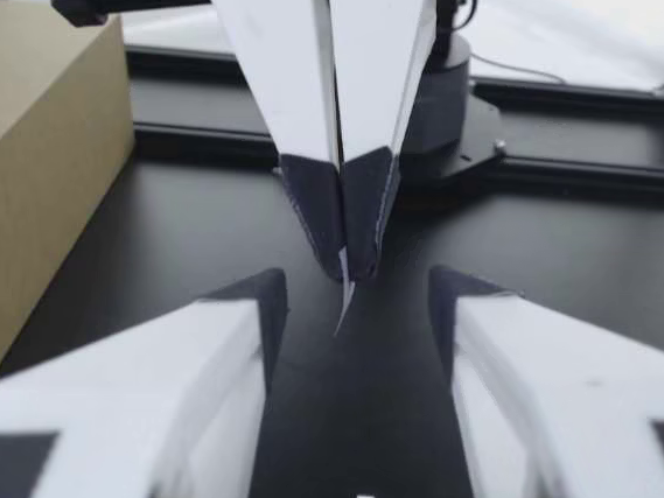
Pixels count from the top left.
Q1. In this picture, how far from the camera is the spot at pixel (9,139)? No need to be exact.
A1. approximately 43 cm

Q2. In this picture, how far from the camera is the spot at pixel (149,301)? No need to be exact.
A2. approximately 51 cm

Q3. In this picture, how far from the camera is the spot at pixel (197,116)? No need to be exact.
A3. approximately 71 cm

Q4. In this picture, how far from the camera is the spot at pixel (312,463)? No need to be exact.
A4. approximately 41 cm

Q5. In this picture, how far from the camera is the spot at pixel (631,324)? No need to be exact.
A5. approximately 51 cm

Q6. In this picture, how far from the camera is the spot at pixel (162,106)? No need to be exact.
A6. approximately 73 cm

